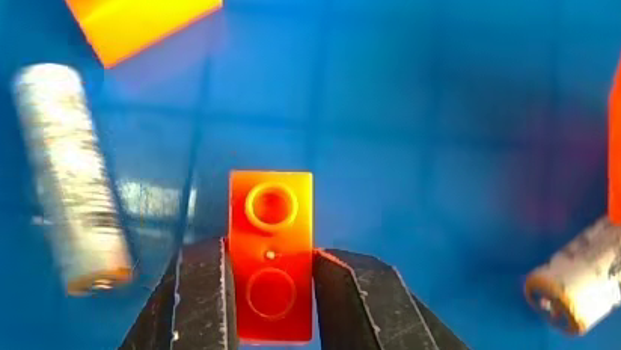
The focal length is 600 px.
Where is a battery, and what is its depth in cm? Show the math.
Pixel: (88, 239)
Endpoints: (36, 186), (104, 167)
Size in pixels = √((104 − 36)² + (186 − 167)²) = 71 px
Physical size ≈ 1.4 cm
Distance = focal length × physical size ÷ size in pixels = 600 × 1.4 ÷ 71 = 11.8 cm
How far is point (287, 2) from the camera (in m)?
0.130
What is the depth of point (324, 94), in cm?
12.4
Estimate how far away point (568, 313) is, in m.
0.101
